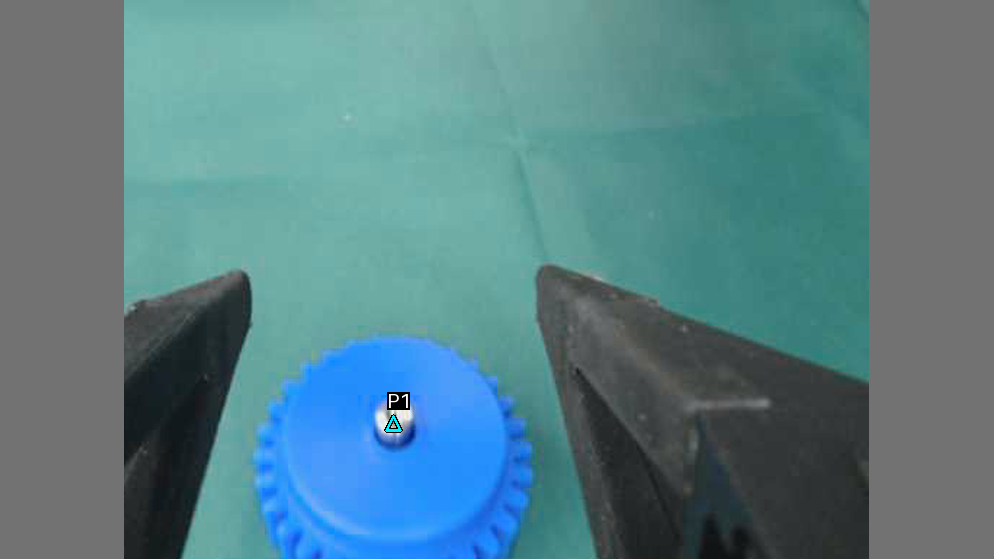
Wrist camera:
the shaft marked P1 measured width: 1.2 cm.
